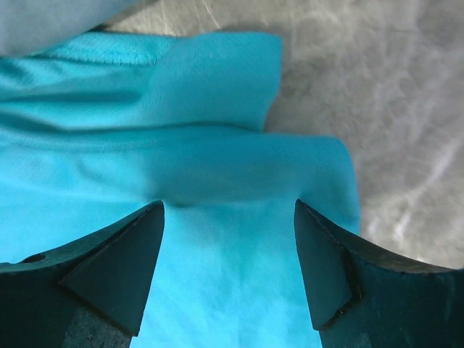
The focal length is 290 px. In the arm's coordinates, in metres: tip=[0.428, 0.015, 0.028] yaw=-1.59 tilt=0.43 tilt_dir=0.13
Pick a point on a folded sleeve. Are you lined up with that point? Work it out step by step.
Folded sleeve: at (217, 87)
Spot straight below the gripper: (228, 203)
Error right in the picture ≈ -0.002 m
Error up in the picture ≈ 0.061 m
Picture right, in the arm's axes = (cos(yaw), sin(yaw)) = (cos(-1.59), sin(-1.59)) = (-0.019, -1.000)
Picture up, in the arm's axes = (-sin(yaw), cos(yaw)) = (1.000, -0.019)
Move = error right × picture right + error up × picture up = -0.002 × (-0.019, -1.000) + 0.061 × (1.000, -0.019) = (0.061, 0.001) m
Target = tip + move = (0.428, 0.015) + (0.061, 0.001) = (0.489, 0.016) m
Distance to move = √(0.061² + 0.001²) = 0.061 m
Lined up (within 0.02 m)? 0.061 ≥ 0.02, so no
